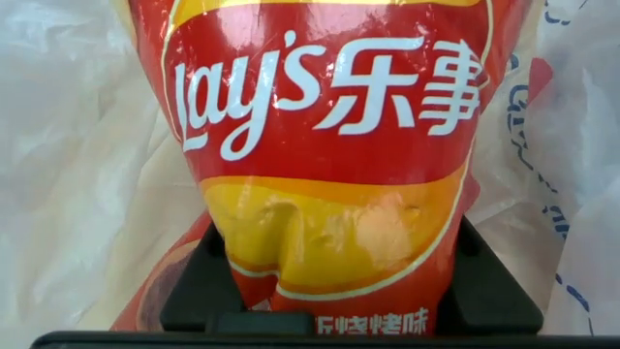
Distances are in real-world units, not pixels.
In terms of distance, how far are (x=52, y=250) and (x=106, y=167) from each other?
0.06 m

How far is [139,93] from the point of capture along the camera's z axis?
0.23m

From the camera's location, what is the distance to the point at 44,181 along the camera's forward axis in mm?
227

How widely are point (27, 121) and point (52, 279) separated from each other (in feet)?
0.47

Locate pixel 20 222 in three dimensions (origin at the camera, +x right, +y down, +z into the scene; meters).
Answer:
(-0.195, 0.030, 0.215)

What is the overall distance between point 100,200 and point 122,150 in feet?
0.12

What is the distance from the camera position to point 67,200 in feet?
0.71

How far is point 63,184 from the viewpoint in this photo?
0.728ft

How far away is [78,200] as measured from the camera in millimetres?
214

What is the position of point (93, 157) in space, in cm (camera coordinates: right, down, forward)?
(-15.2, -1.4, 22.4)

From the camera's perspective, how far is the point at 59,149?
234mm

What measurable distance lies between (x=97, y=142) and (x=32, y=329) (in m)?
0.12

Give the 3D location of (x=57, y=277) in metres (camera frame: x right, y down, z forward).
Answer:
(-0.151, 0.060, 0.191)

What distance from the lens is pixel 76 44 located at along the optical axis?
0.916ft

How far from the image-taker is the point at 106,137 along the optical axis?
0.744 ft

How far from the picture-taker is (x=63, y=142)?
23.5cm
